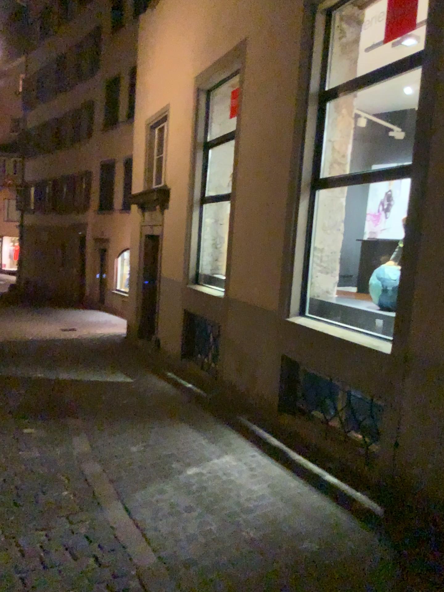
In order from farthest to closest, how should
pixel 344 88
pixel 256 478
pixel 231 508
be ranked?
pixel 344 88
pixel 256 478
pixel 231 508

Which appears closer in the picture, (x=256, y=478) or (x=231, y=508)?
(x=231, y=508)

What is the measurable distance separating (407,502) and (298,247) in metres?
2.51

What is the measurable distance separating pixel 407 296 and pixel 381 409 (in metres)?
0.91

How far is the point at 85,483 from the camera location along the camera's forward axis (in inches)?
144

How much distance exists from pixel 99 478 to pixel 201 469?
2.65ft

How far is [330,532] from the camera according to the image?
10.2 ft

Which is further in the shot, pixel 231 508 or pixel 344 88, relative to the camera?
pixel 344 88

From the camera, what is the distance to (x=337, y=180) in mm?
4461

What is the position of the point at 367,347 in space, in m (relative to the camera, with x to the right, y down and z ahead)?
(1.16, 0.46, 3.89)

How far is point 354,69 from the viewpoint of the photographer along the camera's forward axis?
14.8 ft

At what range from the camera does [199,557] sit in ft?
9.15

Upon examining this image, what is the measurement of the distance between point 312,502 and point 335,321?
1.78 m

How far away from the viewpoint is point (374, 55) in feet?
13.5

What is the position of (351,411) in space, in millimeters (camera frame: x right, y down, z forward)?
(1105, 1035, 4152)

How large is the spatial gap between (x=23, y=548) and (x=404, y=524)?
7.73ft

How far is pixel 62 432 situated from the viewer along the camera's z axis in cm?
465

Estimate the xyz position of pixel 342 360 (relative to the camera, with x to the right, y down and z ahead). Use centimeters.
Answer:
(103, 61, 418)

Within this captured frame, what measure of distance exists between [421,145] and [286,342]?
7.59 ft

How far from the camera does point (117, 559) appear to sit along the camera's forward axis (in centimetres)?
275

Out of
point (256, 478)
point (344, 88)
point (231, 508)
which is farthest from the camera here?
point (344, 88)

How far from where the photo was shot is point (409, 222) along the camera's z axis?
3.44 metres
